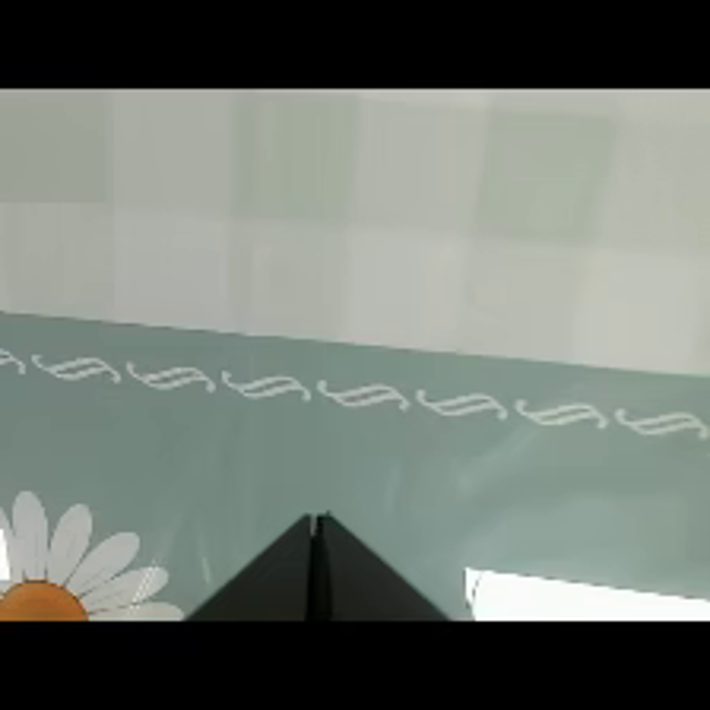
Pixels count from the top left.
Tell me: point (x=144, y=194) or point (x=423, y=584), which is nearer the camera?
point (x=144, y=194)
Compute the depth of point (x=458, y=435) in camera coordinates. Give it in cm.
27.6
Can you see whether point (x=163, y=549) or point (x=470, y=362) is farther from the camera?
point (x=163, y=549)
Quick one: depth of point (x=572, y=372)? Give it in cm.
26.3
